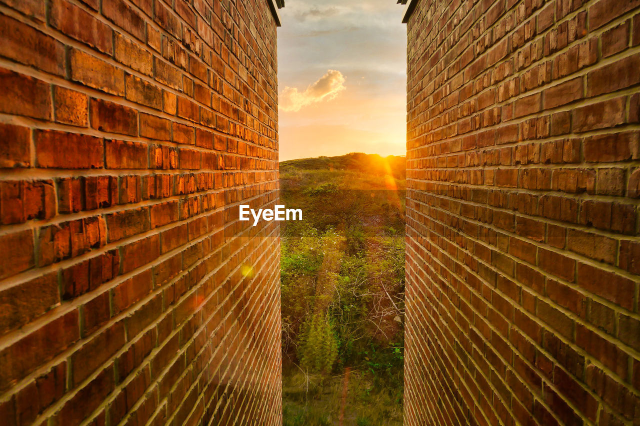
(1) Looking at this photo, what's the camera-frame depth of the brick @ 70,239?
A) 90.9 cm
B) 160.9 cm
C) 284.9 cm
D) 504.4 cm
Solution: A
